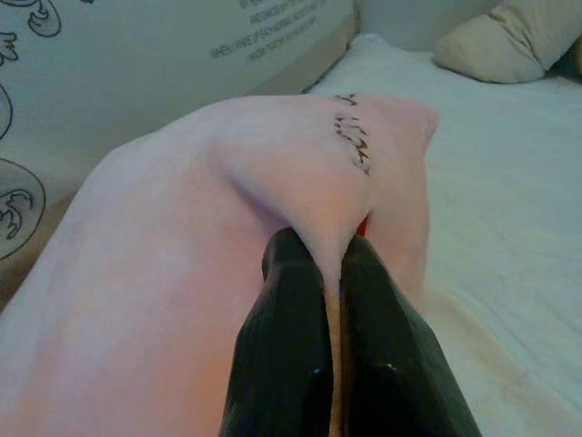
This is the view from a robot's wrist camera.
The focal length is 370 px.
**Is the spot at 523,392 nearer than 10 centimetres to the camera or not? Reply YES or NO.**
NO

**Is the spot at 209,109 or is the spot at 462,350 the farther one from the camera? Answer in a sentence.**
That's the spot at 462,350.

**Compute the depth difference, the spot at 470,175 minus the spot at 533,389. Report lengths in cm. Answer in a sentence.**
It's 22 centimetres farther away.

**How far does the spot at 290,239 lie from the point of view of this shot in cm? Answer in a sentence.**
Its depth is about 8 centimetres.

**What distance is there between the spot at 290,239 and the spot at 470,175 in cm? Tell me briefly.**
Roughly 48 centimetres in a straight line.

